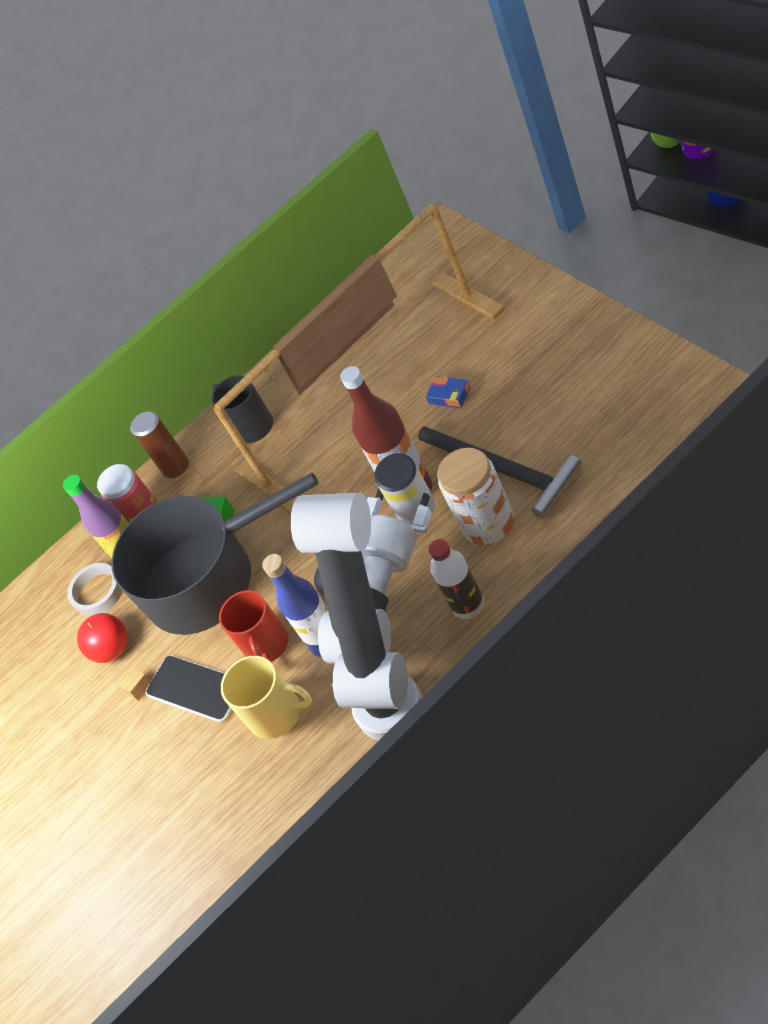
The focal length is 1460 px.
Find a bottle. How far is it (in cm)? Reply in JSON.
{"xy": [455, 580], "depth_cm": 214.4}
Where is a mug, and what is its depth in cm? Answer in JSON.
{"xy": [245, 409], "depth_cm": 251.3}
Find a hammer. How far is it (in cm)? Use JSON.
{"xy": [515, 470], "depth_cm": 232.8}
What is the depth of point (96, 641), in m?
2.346
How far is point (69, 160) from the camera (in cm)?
462.6
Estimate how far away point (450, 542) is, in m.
2.319
